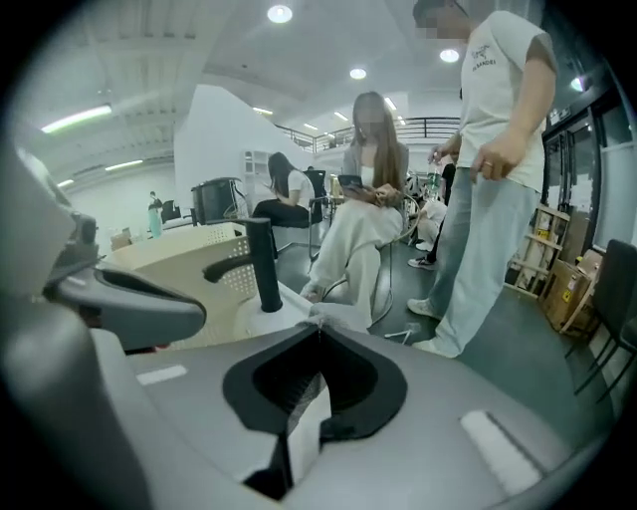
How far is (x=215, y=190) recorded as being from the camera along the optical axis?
2023 mm

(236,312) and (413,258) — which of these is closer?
(236,312)

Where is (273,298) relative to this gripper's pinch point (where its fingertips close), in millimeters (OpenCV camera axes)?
(-83, 33, 162)

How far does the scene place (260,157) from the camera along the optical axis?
10.910 feet

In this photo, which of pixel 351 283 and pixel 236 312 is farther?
pixel 351 283

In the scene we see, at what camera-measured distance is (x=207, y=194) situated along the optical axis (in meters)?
2.101

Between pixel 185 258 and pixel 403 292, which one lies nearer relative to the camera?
pixel 185 258

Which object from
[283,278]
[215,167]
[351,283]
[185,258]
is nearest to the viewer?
[185,258]

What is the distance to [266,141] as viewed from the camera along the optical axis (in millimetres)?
3328

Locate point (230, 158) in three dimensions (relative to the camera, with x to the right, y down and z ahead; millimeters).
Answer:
(-2028, -2102, 2737)

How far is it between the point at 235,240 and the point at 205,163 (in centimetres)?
347.2

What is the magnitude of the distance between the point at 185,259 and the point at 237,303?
14.0 centimetres

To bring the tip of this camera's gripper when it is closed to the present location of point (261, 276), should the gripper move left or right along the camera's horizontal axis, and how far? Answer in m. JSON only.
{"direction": "left", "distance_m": 0.097}

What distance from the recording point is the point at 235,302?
0.278 m

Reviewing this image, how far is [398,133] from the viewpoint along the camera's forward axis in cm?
385.6

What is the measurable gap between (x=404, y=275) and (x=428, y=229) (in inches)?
38.21

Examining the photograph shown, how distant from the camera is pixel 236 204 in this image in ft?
7.785

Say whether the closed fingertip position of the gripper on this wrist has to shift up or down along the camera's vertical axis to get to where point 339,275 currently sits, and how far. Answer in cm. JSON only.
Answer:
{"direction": "down", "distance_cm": 4.2}

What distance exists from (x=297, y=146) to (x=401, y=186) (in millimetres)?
4899

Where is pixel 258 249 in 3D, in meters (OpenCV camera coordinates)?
(-0.102, -0.005, 0.232)

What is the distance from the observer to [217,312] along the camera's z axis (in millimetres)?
251

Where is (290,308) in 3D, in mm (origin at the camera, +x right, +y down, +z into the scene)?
(-61, 111, 285)

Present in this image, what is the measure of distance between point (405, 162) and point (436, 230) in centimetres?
152.9

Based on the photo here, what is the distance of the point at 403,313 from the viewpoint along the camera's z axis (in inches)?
33.95

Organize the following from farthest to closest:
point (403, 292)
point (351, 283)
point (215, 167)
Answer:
point (215, 167) → point (403, 292) → point (351, 283)

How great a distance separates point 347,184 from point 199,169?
3.319 m

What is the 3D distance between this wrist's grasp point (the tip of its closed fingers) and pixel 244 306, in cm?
24.7
